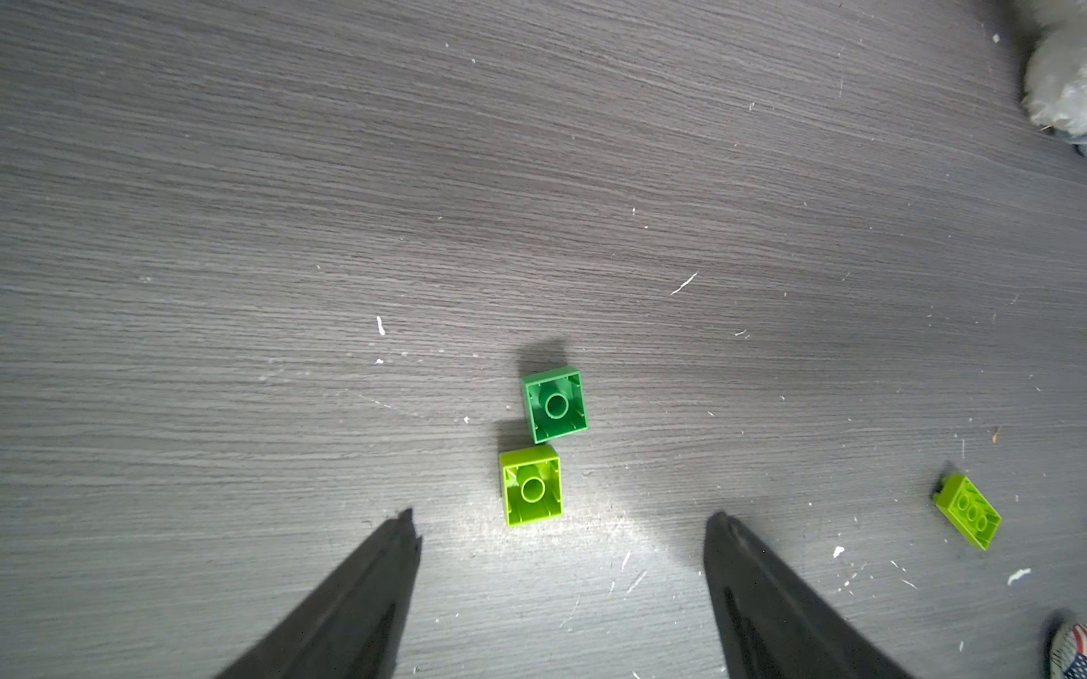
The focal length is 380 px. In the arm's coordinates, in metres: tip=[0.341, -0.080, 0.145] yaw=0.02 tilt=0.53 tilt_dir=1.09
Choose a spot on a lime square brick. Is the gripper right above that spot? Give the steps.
Lime square brick: pixel (531, 487)
Spot straight below the gripper: (491, 418)
Error right in the image ≈ 0.020 m
Error up in the image ≈ -0.034 m
Image right, in the arm's axes = (cos(yaw), sin(yaw)) = (cos(0.02), sin(0.02)) = (1.000, 0.020)
Image up, in the arm's axes = (-sin(yaw), cos(yaw)) = (-0.020, 1.000)
Move = error right × image right + error up × image up = 0.020 × (1.000, 0.020) + (-0.034) × (-0.020, 1.000) = (0.021, -0.034) m
Goal = tip + move = (0.341, -0.080) + (0.021, -0.034) = (0.362, -0.114) m
Distance to move = √(0.021² + (-0.034)²) = 0.040 m
Lined up (within 0.02 m)? 0.040 ≥ 0.02, so no
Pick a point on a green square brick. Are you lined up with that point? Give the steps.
Green square brick: pixel (554, 404)
Spot straight below the gripper: (491, 418)
Error right in the image ≈ 0.034 m
Error up in the image ≈ 0.008 m
Image right, in the arm's axes = (cos(yaw), sin(yaw)) = (cos(0.02), sin(0.02)) = (1.000, 0.020)
Image up, in the arm's axes = (-sin(yaw), cos(yaw)) = (-0.020, 1.000)
Move = error right × image right + error up × image up = 0.034 × (1.000, 0.020) + 0.008 × (-0.020, 1.000) = (0.034, 0.009) m
Goal = tip + move = (0.341, -0.080) + (0.034, 0.009) = (0.375, -0.071) m
Distance to move = √(0.034² + 0.009²) = 0.035 m
Lined up (within 0.02 m)? 0.035 ≥ 0.02, so no
